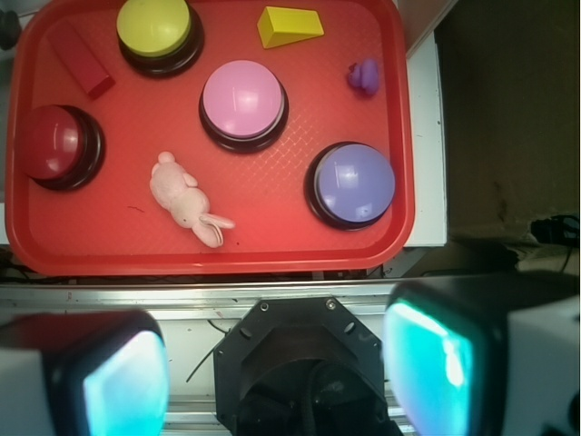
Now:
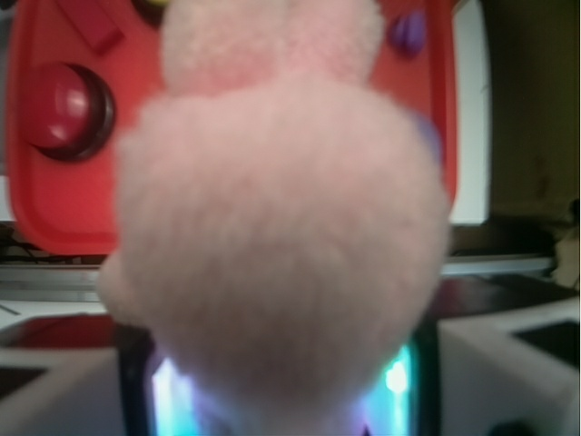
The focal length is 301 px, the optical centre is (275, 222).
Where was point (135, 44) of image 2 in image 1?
[125, 89]
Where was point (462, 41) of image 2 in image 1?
[417, 80]
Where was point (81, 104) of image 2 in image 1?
[74, 141]
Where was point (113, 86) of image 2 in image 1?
[104, 126]
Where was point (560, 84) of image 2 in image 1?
[511, 113]
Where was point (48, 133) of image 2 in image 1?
[44, 167]
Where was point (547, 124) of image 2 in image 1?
[501, 152]
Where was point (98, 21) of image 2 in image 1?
[92, 69]
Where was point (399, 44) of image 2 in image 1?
[357, 86]
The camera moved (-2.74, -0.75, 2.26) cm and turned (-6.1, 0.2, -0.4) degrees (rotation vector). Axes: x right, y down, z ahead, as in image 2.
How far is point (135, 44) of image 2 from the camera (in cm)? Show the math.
In image 1: (125, 89)
Lens distortion: too large to triangulate
Estimated depth ≈ 24.5 cm
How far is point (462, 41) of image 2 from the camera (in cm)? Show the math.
In image 1: (417, 80)
Lens distortion: too large to triangulate
Estimated depth ≈ 25.8 cm
